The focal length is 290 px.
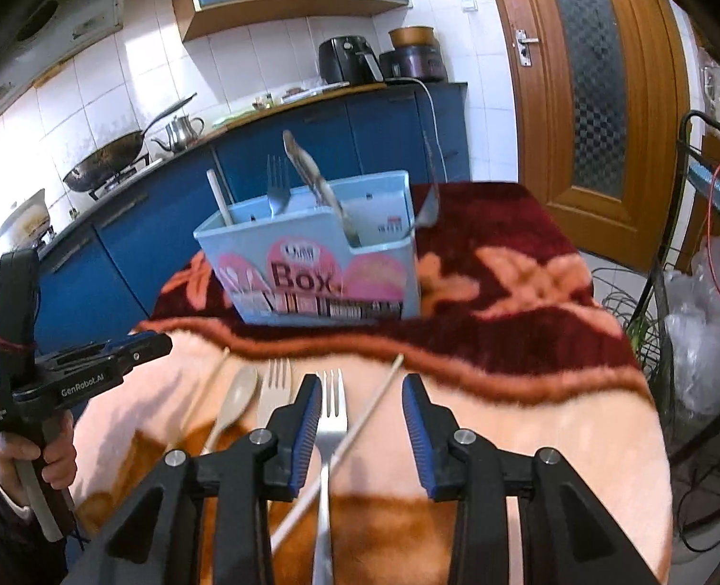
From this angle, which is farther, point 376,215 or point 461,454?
point 376,215

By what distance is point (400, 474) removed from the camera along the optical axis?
0.476 ft

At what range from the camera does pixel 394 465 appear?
0.15 meters

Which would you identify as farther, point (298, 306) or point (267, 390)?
point (298, 306)

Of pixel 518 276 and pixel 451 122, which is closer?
pixel 518 276

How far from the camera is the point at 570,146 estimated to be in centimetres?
90.0

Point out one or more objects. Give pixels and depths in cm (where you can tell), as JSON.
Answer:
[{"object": "metal fork", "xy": [333, 406], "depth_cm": 18.9}, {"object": "wooden door", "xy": [593, 96]}, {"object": "beige fork", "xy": [274, 387], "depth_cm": 21.3}, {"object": "beige spoon", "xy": [238, 397], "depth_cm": 20.8}, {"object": "light blue utensil box", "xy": [321, 263], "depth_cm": 22.0}]

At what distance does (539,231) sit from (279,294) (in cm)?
30.4

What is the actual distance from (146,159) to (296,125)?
1.716 feet

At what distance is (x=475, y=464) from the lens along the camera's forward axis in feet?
0.21

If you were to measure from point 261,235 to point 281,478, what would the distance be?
0.18 m

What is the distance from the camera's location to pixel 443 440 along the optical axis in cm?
7.6

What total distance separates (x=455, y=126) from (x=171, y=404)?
1531mm

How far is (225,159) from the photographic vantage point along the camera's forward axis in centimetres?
67.6

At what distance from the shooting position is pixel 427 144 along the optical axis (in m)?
1.10

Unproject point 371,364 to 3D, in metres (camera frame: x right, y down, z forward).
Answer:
(0.008, 0.053, 0.214)

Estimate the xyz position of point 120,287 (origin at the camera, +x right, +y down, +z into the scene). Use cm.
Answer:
(-64.3, -2.4, 58.9)

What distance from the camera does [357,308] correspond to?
0.802 feet
